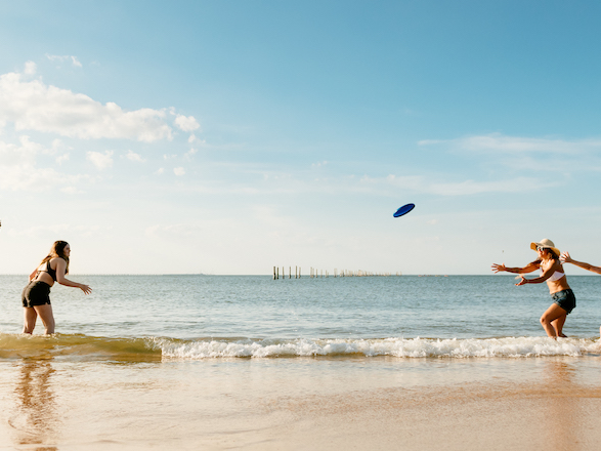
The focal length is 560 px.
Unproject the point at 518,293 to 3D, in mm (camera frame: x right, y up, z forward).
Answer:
(20586, -6442, 53261)

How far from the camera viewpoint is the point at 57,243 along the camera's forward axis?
35.3ft

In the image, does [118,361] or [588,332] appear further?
[588,332]

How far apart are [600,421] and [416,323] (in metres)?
15.9

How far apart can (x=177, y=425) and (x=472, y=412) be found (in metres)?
2.94

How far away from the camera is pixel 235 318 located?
24.0 meters

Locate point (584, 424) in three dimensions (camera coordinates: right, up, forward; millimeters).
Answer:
(2625, -1845, 5293)

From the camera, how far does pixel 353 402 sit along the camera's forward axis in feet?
20.4

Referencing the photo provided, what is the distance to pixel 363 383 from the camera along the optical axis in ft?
24.3

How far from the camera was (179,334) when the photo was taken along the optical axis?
1651 cm

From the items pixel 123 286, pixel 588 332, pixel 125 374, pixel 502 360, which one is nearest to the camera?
pixel 125 374

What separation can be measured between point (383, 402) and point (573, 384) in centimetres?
287

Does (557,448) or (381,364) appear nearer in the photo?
(557,448)

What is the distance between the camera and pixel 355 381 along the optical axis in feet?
24.8

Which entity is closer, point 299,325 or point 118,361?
point 118,361

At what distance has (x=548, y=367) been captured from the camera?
8.85m

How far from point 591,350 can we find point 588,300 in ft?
113

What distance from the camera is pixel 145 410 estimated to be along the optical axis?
18.7 ft

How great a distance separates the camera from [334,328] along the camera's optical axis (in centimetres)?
1980

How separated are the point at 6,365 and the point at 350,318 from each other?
17.9m

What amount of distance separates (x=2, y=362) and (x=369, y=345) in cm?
626

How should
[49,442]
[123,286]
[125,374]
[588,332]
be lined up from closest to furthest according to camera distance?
[49,442], [125,374], [588,332], [123,286]

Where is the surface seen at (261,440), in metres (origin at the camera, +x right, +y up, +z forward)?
(-0.32, -1.77, 4.68)
